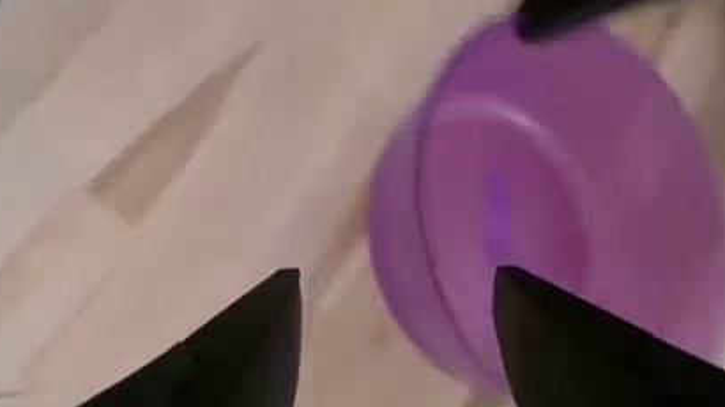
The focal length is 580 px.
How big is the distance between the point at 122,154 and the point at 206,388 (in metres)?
0.250

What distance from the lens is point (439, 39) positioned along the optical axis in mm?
324

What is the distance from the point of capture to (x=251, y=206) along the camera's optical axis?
0.949ft

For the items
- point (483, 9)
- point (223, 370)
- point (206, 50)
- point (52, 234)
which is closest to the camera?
point (223, 370)

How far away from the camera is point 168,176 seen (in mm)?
287

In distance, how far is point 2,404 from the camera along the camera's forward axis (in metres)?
0.254

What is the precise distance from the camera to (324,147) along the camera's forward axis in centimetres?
30.1

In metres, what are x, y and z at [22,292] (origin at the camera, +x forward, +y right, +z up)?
(0.265, -0.160, -0.042)

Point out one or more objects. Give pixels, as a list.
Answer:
- purple bowl (554,216)

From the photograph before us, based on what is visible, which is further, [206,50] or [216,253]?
[206,50]

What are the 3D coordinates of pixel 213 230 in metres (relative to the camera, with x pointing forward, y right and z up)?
(0.284, -0.074, -0.014)

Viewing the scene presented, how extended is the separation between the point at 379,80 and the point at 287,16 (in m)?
0.062

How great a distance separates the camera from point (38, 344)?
10.29 inches

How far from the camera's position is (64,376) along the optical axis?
0.854 feet

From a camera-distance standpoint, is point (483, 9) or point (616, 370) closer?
point (616, 370)

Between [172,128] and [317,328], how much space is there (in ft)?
0.411

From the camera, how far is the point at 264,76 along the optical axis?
30.5cm

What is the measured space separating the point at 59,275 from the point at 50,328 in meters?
0.025
